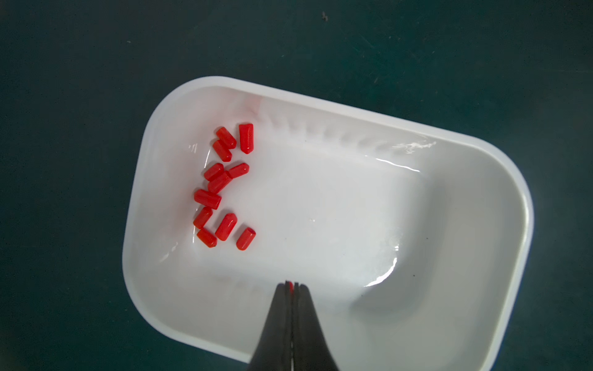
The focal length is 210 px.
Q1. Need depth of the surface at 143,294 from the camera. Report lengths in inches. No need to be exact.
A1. 6 in

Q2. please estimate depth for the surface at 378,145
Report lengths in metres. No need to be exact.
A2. 0.18 m

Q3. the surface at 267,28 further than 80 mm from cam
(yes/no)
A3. yes

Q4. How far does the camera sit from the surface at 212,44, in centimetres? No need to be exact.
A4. 19 cm

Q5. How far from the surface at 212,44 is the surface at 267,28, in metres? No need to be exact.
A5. 0.05 m

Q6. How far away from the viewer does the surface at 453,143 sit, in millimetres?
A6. 125 mm

